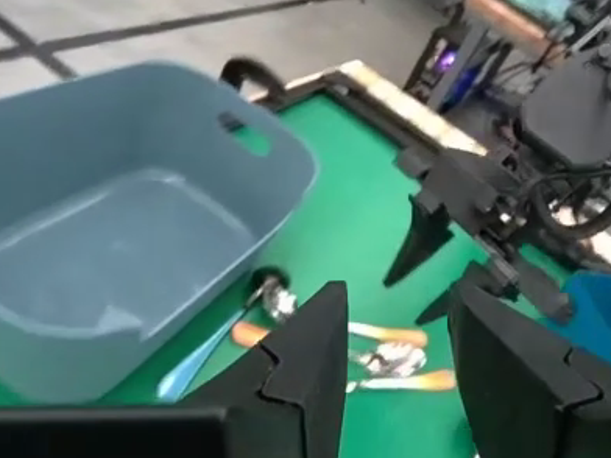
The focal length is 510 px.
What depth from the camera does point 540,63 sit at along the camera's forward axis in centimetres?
171.1

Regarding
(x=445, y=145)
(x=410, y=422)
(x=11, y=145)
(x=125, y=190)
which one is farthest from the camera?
(x=445, y=145)

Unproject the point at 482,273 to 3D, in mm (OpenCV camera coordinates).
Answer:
(126, 32, 350)

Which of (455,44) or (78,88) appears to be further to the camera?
(455,44)

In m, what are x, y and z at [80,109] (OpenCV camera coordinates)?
(-0.174, -0.093, 0.407)

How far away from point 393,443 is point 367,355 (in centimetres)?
7.8

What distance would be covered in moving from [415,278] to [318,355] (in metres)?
0.50

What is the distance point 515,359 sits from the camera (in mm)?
70

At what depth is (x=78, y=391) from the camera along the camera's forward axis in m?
0.32

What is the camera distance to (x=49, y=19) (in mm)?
2094

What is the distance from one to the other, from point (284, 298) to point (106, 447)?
421 mm

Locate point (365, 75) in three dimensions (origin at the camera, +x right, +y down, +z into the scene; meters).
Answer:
(0.106, -0.268, 0.868)

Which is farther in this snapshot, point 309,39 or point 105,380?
point 309,39

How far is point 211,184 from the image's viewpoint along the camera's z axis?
50.8 cm

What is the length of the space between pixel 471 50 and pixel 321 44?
1.21 m

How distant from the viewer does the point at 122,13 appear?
232.8cm

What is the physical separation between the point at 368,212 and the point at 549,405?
0.55 m

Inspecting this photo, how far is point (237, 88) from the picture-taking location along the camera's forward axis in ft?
2.26

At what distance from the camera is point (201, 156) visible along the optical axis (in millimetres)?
499

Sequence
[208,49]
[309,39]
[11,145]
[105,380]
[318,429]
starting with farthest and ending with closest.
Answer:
[309,39]
[208,49]
[11,145]
[105,380]
[318,429]

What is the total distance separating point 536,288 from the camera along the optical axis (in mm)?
324

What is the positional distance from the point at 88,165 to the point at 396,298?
317 millimetres

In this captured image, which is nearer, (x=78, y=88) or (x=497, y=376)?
(x=497, y=376)
